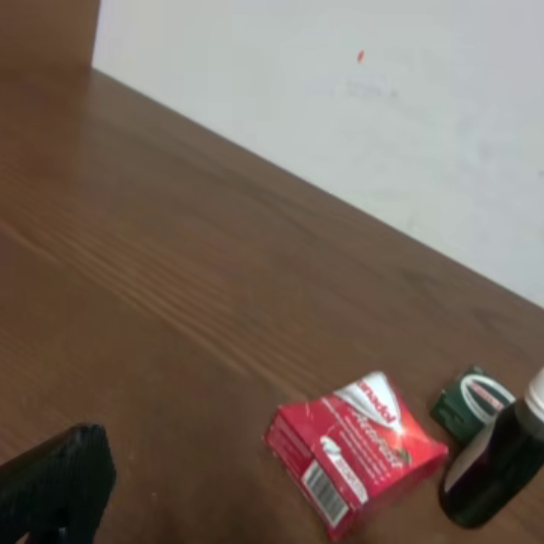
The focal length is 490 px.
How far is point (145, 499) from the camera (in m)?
0.241
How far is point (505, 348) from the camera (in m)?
0.496
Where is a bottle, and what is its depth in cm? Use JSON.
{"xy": [499, 461], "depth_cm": 27.5}
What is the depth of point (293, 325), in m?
0.398
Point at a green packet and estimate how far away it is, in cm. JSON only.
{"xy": [472, 401], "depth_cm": 36.0}
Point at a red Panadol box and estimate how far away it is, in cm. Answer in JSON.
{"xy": [354, 448], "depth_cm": 27.0}
